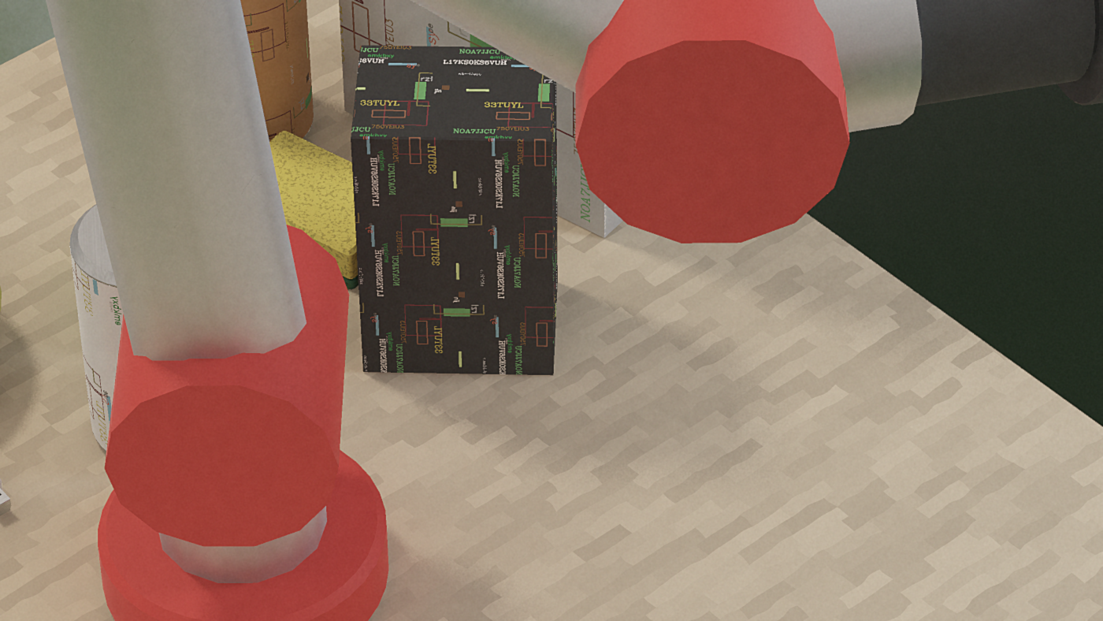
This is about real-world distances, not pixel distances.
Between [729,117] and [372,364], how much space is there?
49.4cm

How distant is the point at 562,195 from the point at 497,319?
0.387ft

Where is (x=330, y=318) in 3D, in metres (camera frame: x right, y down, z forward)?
(-0.095, 0.004, 1.694)

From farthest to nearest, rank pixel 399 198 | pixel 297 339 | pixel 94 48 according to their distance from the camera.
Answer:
1. pixel 399 198
2. pixel 297 339
3. pixel 94 48

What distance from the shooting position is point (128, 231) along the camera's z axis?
159.8 cm

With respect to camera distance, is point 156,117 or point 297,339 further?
point 297,339

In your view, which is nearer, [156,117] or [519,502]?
[156,117]

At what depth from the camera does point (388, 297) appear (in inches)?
72.66

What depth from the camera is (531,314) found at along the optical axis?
1850 mm

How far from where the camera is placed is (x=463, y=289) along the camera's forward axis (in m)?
1.84

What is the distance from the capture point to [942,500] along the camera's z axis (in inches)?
71.49

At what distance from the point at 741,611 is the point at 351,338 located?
25.5 centimetres

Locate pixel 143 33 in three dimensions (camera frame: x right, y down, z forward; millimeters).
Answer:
(-157, -107, 1520)

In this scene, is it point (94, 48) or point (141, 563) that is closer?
point (94, 48)

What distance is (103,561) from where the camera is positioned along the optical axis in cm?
174.7

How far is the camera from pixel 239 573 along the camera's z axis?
1.73m

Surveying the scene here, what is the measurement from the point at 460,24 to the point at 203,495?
30.6 cm

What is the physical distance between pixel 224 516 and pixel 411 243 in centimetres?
19.9

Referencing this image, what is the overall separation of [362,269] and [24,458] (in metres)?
0.18

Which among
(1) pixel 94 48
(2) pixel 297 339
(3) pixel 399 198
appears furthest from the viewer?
(3) pixel 399 198

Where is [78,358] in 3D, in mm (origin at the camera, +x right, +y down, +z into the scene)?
(-227, 23, 1889)

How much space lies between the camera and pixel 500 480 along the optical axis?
71.94 inches

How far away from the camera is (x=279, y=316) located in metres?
1.65
